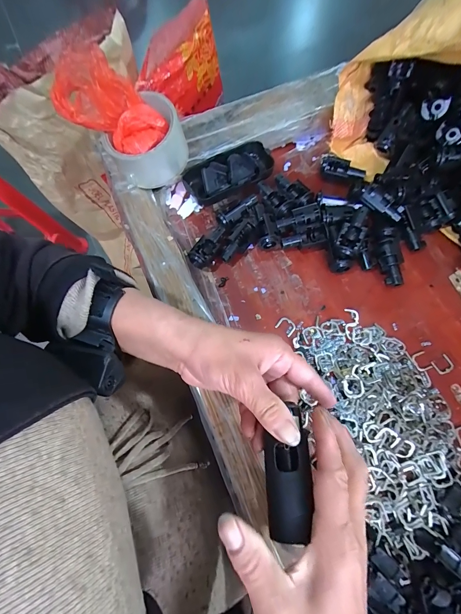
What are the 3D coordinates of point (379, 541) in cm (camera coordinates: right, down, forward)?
(12.7, 20.1, 25.0)

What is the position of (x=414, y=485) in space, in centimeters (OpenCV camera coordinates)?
(16.7, 16.2, 26.6)

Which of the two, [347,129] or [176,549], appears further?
[347,129]

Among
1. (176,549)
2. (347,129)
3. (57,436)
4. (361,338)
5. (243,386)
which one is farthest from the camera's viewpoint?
(347,129)

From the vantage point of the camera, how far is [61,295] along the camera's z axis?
224mm

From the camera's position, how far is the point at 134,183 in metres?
0.351

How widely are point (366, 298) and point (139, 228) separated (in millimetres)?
270

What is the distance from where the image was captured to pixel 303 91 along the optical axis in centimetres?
38.8

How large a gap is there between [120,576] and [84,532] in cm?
3.0

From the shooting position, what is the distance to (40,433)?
0.141 meters

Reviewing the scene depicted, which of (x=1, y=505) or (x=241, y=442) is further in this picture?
(x=241, y=442)

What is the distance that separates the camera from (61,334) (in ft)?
0.763

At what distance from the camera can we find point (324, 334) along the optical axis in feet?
1.029

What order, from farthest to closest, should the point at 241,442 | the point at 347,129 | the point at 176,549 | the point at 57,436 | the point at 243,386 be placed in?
1. the point at 347,129
2. the point at 241,442
3. the point at 176,549
4. the point at 243,386
5. the point at 57,436

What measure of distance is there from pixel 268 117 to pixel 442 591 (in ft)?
1.643

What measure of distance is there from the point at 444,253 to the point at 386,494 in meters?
0.268

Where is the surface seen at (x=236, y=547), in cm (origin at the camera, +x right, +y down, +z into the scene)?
(0.3, 12.6, 15.1)

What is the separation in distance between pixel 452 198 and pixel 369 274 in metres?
0.127

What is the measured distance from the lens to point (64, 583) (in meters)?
0.119

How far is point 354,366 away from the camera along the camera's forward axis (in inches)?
11.73

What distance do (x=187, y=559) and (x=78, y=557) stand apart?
0.414 feet

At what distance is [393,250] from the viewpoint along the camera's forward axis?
1.058ft

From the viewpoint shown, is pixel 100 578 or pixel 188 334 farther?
pixel 188 334
